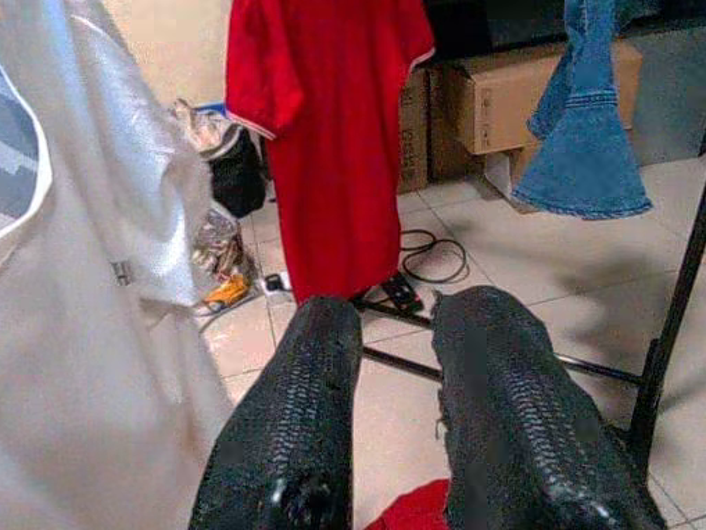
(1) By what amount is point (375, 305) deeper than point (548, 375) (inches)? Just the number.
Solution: 45.7
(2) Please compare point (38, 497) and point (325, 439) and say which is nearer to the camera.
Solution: point (325, 439)
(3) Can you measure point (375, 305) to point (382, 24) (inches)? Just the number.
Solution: 23.0
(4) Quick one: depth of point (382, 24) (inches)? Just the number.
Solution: 35.2
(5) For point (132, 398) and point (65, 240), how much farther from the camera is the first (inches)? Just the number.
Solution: 1.9
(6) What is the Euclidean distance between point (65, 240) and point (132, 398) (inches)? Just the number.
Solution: 4.2
